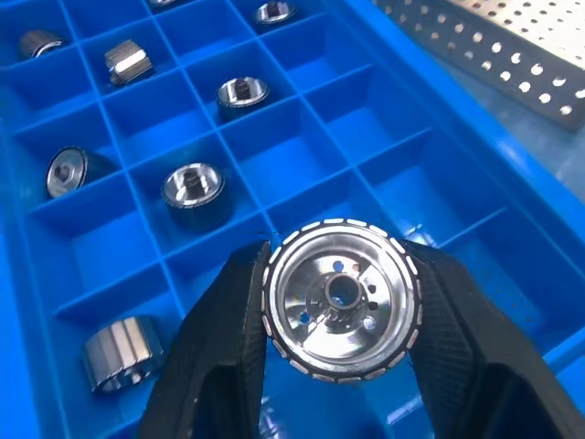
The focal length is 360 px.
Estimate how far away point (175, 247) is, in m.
0.187
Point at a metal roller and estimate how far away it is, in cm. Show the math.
Pixel: (340, 296)
Edge pixels: (342, 219), (342, 382)
Apparent size = 382 - 219 = 163 px
Physical size ≈ 3.7 cm
Distance = focal length * physical size / apparent size = 360 * 3.7 / 163 = 8.2 cm
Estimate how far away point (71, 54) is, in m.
0.225
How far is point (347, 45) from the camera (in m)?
0.221
